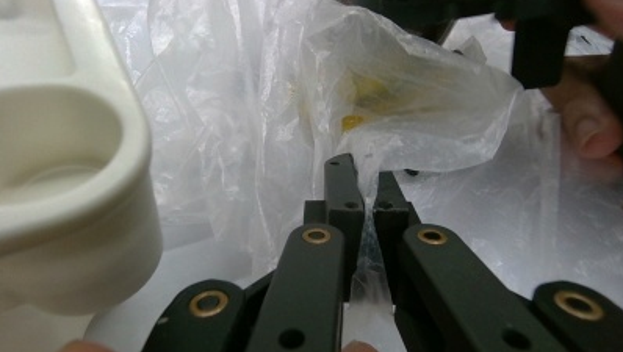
### Is the point at (547, 326) more in the foreground than the point at (506, 210)?
Yes

### Say the depth of the point at (270, 254). (Unit: inches)
Somewhere near 4.1 in.

### Estimate the distance between the camera and the point at (534, 218). (Unit: inches)
The depth is 5.9 in.

### Find the distance between the point at (207, 296) and the camera. (Unit: inches)
The depth is 2.3 in.

### please estimate depth for the point at (482, 293)
(Unit: inches)
Close to 2.2 in.

### How far is the point at (316, 169) from me, looking through this camera (inches)?
It's 4.4 in away.

### I want to know how far the point at (534, 218) is from the point at (506, 210). (Unit: inches)
Estimated: 0.5 in.

### How far off is the point at (482, 293) from the point at (270, 254) (inches)?
It's about 2.6 in.

